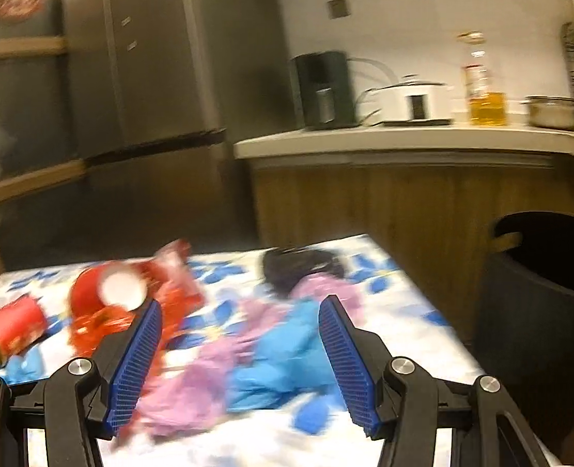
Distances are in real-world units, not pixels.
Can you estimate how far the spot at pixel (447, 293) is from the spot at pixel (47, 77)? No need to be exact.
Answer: Taking depth into account, the spot at pixel (47, 77) and the spot at pixel (447, 293) are 1.72 meters apart.
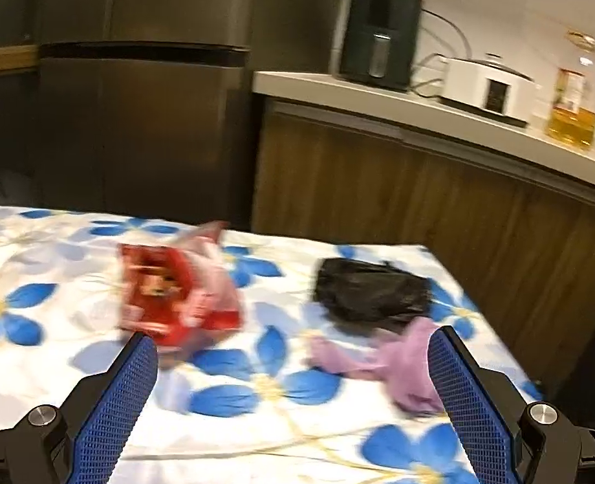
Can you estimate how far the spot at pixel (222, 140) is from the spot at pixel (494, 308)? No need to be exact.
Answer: Taking depth into account, the spot at pixel (494, 308) and the spot at pixel (222, 140) are 0.72 meters apart.
